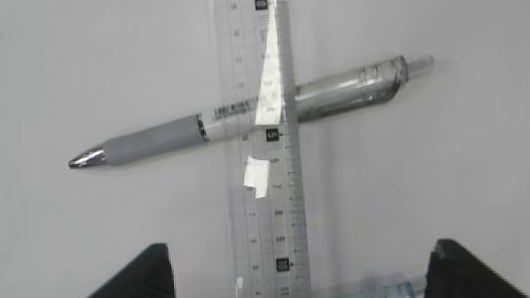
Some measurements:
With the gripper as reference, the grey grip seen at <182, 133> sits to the left.
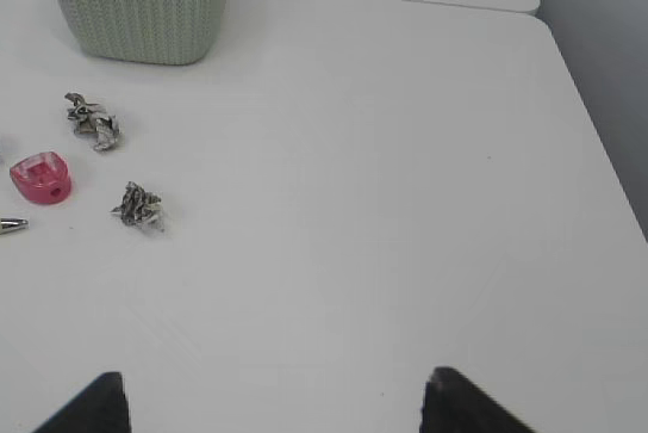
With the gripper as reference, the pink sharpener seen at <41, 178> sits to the left.
